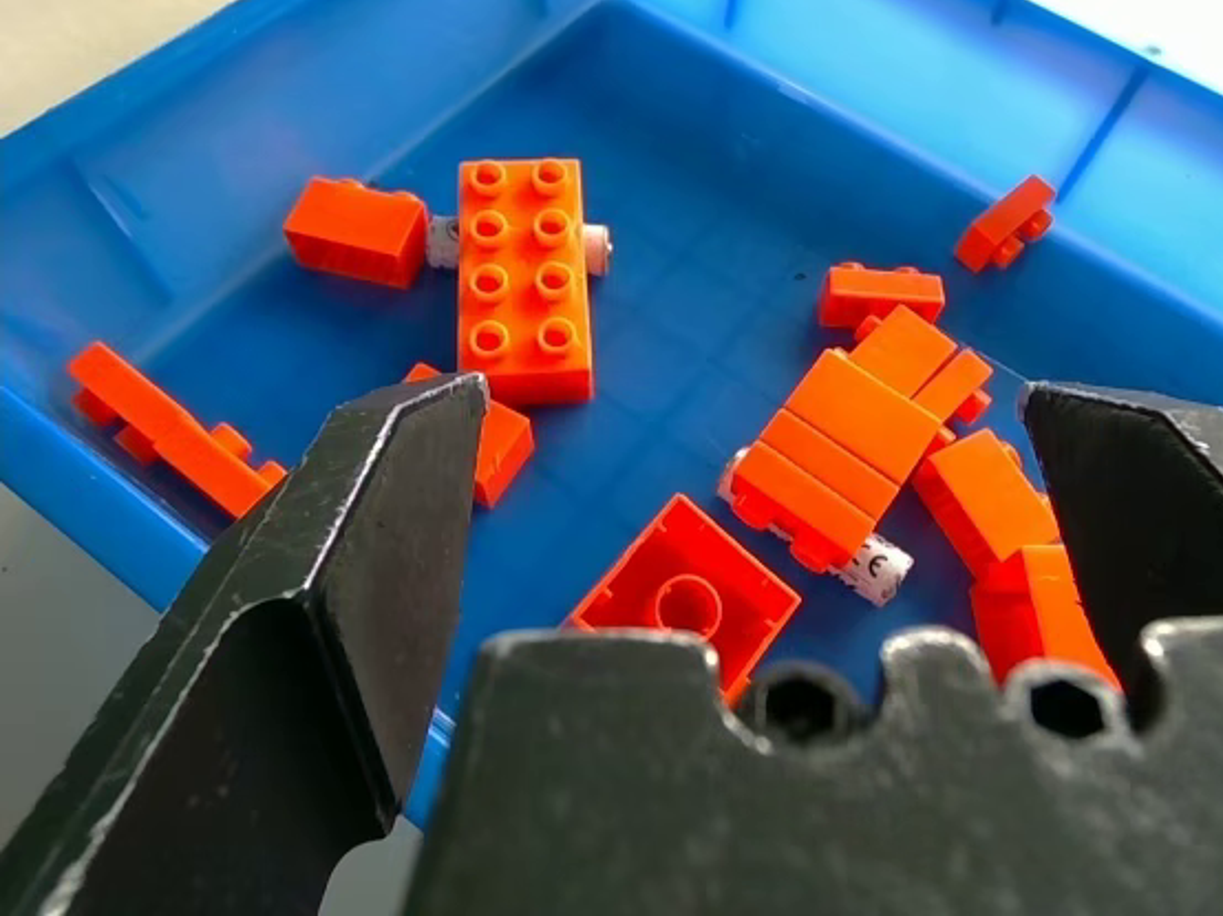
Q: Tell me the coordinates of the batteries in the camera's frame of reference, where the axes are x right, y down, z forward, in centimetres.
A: [3.9, 3.9, 18.5]
